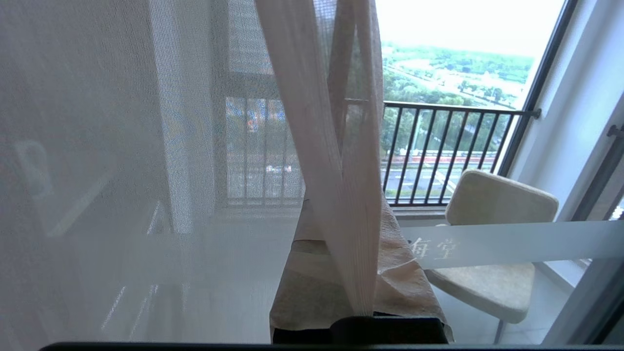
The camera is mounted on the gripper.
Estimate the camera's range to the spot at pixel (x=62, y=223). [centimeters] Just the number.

34.7

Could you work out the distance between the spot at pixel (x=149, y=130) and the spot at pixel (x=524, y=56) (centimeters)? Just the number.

209.2

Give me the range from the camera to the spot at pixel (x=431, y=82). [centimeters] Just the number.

182.7

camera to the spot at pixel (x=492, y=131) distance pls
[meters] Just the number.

1.998

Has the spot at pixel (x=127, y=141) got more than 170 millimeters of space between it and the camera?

Yep

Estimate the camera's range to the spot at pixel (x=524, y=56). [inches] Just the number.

70.5

